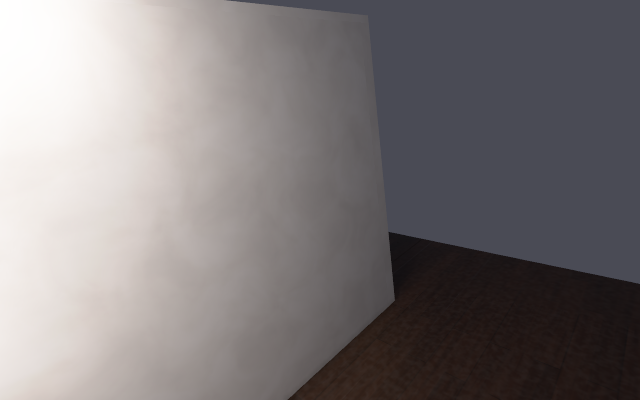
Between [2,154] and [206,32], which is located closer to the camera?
[2,154]

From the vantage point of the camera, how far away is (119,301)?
1390 mm

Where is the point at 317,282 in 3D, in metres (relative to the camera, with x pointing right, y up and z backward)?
(-0.017, -0.576, -2.249)

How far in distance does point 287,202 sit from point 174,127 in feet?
2.537

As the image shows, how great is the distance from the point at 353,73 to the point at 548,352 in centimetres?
235.7

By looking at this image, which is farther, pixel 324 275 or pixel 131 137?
pixel 324 275

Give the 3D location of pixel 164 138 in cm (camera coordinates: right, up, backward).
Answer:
(-69.9, 27.6, -144.8)

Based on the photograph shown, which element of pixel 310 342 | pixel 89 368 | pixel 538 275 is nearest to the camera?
pixel 89 368

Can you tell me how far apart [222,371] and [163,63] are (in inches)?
63.05

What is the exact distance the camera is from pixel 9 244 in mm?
1129

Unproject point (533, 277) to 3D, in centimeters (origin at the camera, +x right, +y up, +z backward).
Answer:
(201.1, -73.0, -303.4)

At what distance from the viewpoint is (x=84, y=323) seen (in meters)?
1.309

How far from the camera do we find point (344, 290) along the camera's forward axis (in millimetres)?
2469

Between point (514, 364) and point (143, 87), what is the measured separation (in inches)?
106.82

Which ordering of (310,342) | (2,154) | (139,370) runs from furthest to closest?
1. (310,342)
2. (139,370)
3. (2,154)

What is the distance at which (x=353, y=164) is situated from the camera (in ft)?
7.827

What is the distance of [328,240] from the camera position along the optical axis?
2282mm

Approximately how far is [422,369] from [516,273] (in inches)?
61.76

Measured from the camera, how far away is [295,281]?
2102mm

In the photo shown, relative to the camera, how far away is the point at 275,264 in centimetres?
197.0

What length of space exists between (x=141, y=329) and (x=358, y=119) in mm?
1848

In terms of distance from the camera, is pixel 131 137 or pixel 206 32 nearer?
pixel 131 137

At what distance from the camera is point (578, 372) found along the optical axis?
2.039 meters
